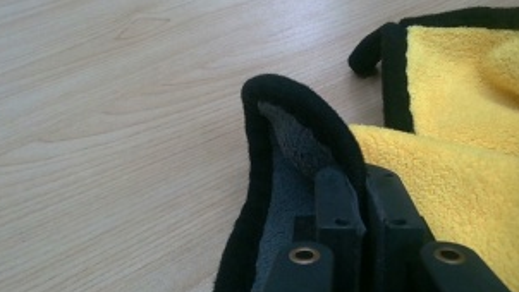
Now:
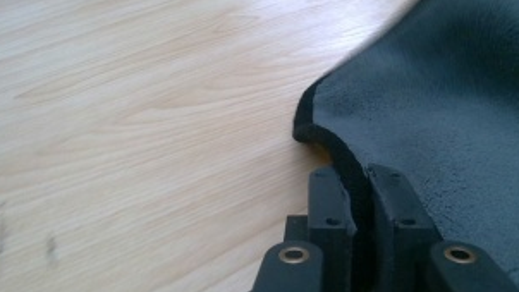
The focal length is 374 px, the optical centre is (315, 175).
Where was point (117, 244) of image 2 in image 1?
out of view
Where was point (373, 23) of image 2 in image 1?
[304, 24]
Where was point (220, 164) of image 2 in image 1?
[121, 213]
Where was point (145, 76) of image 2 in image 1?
[26, 99]
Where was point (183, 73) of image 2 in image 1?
[75, 93]
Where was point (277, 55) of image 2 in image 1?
[192, 67]
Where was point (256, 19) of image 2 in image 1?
[168, 22]
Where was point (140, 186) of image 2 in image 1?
[16, 250]
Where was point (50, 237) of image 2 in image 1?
out of view
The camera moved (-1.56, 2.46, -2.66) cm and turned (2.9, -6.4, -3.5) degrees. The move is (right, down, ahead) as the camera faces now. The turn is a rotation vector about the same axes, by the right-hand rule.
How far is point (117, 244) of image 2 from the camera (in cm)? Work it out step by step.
In image 1: out of view, so can't triangulate
Depth ≈ 16.1 cm
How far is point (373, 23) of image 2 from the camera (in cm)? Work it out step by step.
In image 1: (304, 24)
Lens distortion: small
With the camera's turn undone = (304, 24) rotated by (-2.9, 6.4, 3.5) degrees = (354, 46)
Shift in y = 46 - 23 = 23 px
Pixels from centre = 46 - 175 = -129 px
Depth = (focal length × move down - pixels from centre × move ahead) / shift = (374 × 2.46 - (-129) × (-2.66)) / 23 = (920.04 - 343.14) / 23 = 576.9 / 23 = 25.1 cm
